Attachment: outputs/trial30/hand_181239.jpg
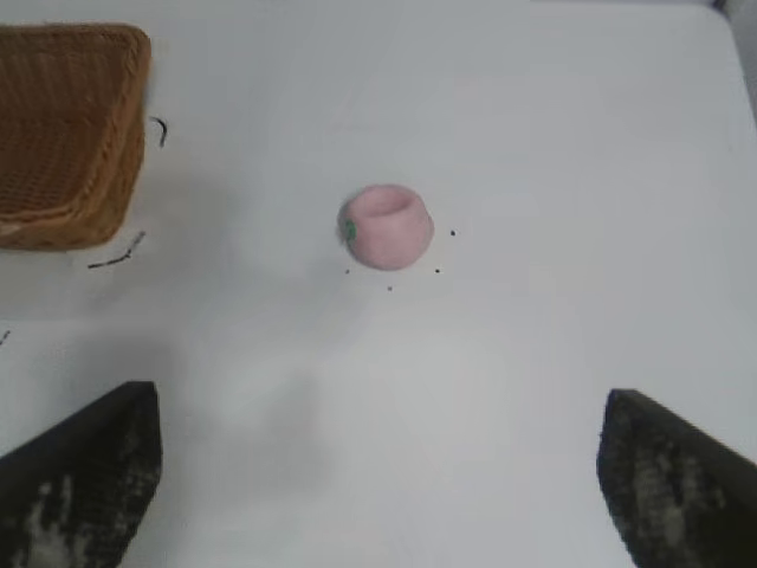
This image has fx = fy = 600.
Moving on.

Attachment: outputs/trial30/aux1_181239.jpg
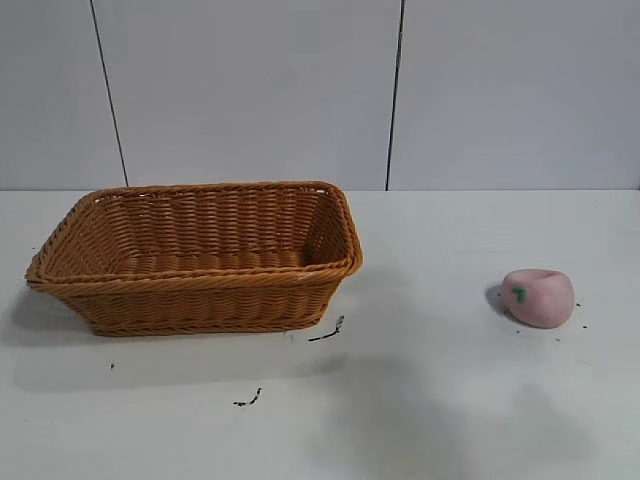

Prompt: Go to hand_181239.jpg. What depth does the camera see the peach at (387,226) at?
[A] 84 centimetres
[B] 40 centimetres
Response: B

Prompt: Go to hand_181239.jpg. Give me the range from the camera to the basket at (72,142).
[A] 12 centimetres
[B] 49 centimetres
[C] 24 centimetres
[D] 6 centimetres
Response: B

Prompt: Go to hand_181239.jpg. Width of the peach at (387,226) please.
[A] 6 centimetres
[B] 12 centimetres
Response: A

